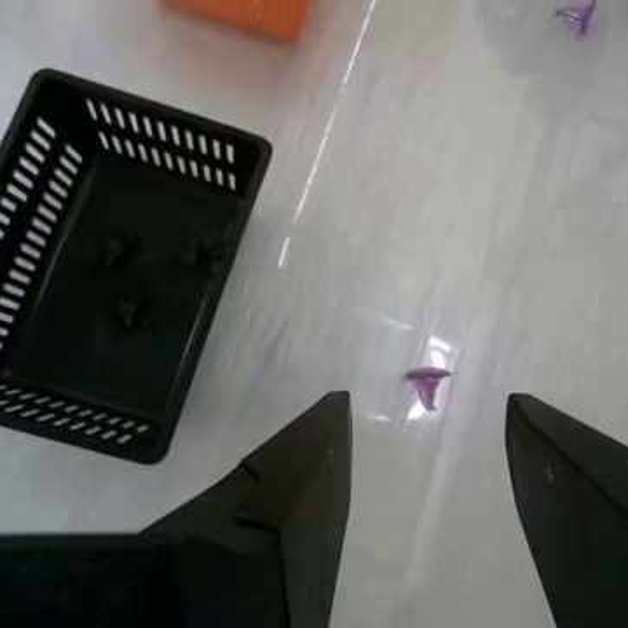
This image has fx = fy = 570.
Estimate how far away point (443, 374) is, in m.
0.31
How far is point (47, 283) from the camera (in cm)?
28.7
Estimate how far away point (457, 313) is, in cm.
32.0
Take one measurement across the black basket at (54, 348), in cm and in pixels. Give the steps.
Actual span ≈ 15.4 cm
Edges: (23, 430), (140, 98)
Span in pixels = √((140 - 23)² + (430 - 98)²) = 352 px
